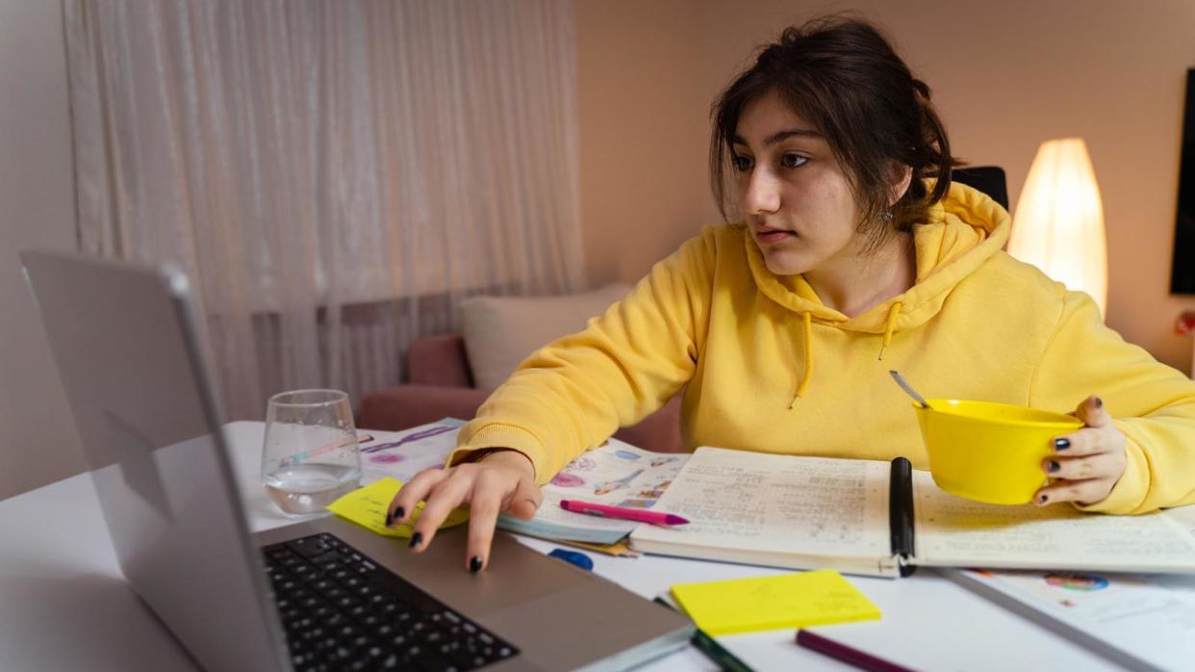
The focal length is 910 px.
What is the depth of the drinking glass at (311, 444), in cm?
92.4
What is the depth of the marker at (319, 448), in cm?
93.1
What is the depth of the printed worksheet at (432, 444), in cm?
104.7
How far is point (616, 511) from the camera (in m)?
0.859
